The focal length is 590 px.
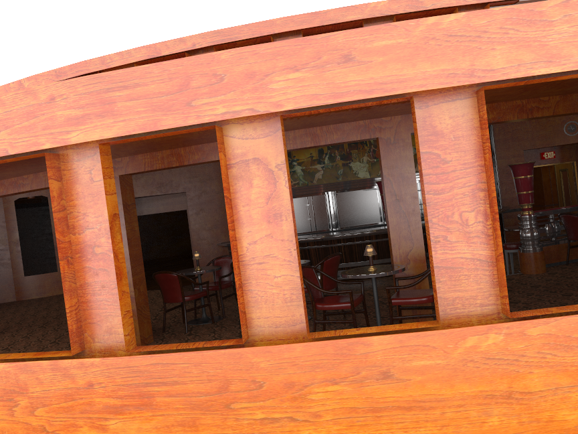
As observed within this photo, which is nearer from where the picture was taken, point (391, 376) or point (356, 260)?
point (391, 376)

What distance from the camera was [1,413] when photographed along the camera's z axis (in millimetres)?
4267

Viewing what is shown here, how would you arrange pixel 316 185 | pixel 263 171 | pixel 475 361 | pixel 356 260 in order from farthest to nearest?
pixel 316 185, pixel 356 260, pixel 263 171, pixel 475 361

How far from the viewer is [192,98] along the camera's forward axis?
3.80 meters

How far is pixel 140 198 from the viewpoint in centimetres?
1554

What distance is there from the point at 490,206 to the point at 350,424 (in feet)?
5.40

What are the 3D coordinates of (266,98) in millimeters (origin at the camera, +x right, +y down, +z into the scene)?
(-141, -742, 3721)

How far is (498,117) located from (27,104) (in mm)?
4594

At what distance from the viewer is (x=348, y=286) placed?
1216cm

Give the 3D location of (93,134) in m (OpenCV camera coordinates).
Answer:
(-1.31, -0.55, 3.94)

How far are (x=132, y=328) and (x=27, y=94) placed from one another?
5.84ft

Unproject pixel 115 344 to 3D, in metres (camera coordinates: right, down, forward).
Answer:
(-1.25, 0.92, 4.23)

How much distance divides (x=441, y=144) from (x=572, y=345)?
57.7 inches

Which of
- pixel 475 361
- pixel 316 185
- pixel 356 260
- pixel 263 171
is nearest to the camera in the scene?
pixel 475 361

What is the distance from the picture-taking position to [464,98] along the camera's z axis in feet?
12.6

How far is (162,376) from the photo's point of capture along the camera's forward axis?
12.9 feet

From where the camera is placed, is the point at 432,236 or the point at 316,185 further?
the point at 316,185

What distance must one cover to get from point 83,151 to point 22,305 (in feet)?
31.2

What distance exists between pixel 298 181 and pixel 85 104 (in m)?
11.9

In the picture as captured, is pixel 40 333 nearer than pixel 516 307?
No

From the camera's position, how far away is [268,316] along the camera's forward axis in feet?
13.1

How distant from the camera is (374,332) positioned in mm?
3922

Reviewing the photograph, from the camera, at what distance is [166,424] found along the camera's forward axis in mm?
3946
